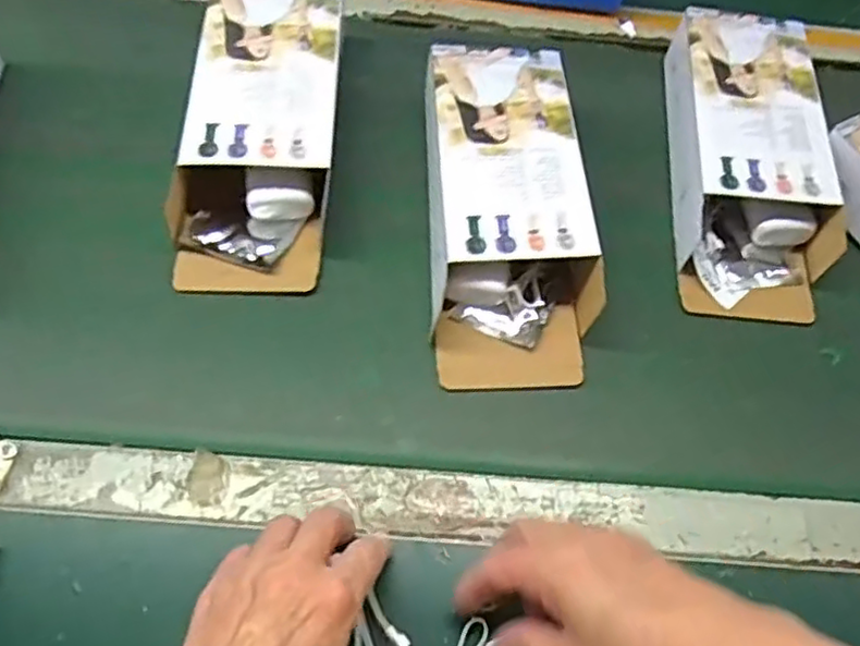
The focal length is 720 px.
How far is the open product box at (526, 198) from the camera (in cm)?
49.4
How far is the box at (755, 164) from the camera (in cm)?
54.6
